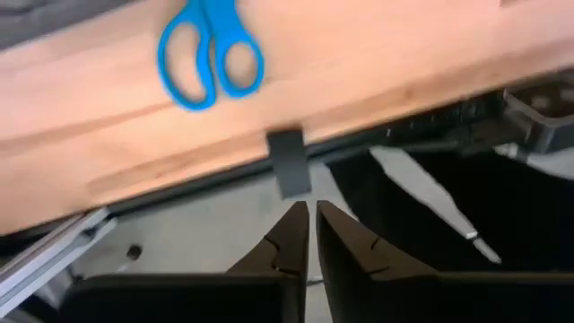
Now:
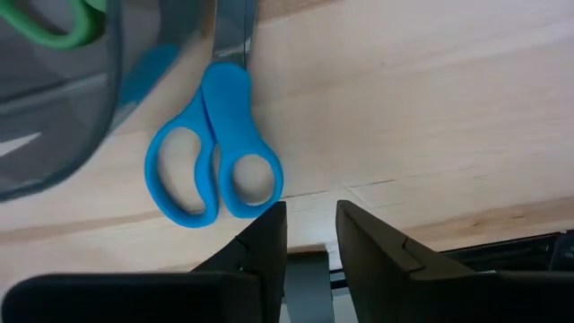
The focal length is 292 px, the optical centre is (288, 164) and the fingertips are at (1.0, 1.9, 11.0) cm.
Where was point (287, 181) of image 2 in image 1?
[266, 66]
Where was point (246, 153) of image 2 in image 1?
[234, 42]
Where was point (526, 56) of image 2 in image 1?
out of view
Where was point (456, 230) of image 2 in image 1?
[395, 99]
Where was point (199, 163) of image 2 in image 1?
[199, 54]
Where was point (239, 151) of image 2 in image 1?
[230, 40]
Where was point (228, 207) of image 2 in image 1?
[223, 92]
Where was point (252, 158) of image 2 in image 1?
[239, 46]
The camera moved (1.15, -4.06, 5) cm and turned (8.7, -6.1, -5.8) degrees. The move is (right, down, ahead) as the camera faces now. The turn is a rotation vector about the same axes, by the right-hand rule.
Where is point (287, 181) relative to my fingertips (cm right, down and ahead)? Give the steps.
In image 1: (266, 66)
Lens distortion: small
Corrected for the turn = (266, 66) rotated by (-8.7, 6.1, 5.8) degrees = (305, 113)
Shift in y = 113 − 181 = -68 px
Pixels from centre = 113 − 164 = -51 px
Depth = (focal length × move down − pixels from centre × move ahead) / shift = (292 × (-4.06) − (-51) × 5) / (-68) = (-1185.52 − (-255)) / (-68) = -930.52 / (-68) = 13.7 cm
Right of the camera = (x − centre x) × depth / focal length = (287 − 288) × 13.7 / 292 = 0.0 cm
Down from the camera = (y − centre y) × depth / focal length = (181 − 164) × 13.7 / 292 = 0.8 cm
From the fingertips = (right, down, depth) − fingertips = (0.0, 0.8, 13.7) − (1.0, 1.9, 11.0) = (-1.0, -1.1, 2.7) cm
Would closing now pinch that exact spot? no
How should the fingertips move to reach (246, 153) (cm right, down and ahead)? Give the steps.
In image 1: (234, 42)
Lens distortion: small
Corrected for the turn = (234, 42) rotated by (-8.7, 6.1, 5.8) degrees = (277, 89)
Shift in y = 89 − 153 = -64 px
Pixels from centre = 89 − 164 = -75 px
Depth = (focal length × move down − pixels from centre × move ahead) / shift = (292 × (-4.06) − (-75) × 5) / (-64) = (-1185.52 − (-375)) / (-64) = -810.52 / (-64) = 12.7 cm
Right of the camera = (x − centre x) × depth / focal length = (246 − 288) × 12.7 / 292 = -1.8 cm
Down from the camera = (y − centre y) × depth / focal length = (153 − 164) × 12.7 / 292 = -0.5 cm
From the fingertips = (right, down, depth) − fingertips = (-1.8, -0.5, 12.7) − (1.0, 1.9, 11.0) = (-2.8, -2.4, 1.7) cm
Would closing now pinch that exact spot? no
